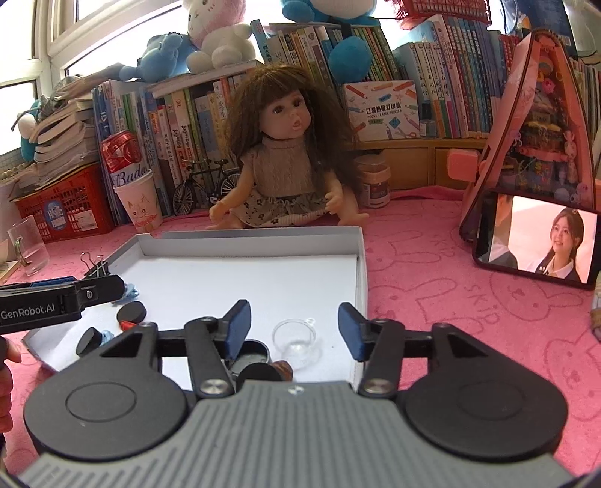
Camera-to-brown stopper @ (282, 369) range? 15.7 cm
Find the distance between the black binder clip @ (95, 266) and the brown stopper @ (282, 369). 26.4 cm
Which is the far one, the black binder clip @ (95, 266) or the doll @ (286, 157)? the doll
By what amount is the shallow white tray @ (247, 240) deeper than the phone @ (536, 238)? 10.7 cm
